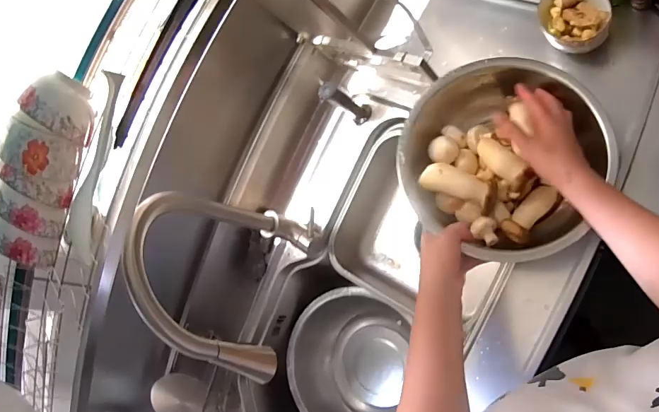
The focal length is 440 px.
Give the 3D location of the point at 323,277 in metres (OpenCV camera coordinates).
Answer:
(-0.015, 0.159, 0.969)

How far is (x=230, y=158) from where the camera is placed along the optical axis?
30.74 inches

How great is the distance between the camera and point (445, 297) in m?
0.465

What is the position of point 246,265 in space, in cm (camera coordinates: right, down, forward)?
(-16.9, 11.8, 86.1)

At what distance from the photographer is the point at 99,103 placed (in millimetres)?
458

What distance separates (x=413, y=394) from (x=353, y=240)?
43.7 centimetres

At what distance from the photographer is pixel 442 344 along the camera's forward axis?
45.3 cm

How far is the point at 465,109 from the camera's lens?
59.6 cm

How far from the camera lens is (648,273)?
13.22 inches

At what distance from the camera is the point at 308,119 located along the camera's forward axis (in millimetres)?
876

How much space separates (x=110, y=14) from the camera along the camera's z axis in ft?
1.602

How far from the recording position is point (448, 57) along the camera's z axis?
2.336 feet

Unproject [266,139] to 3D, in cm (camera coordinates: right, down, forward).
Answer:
(-11.7, -12.0, 78.6)
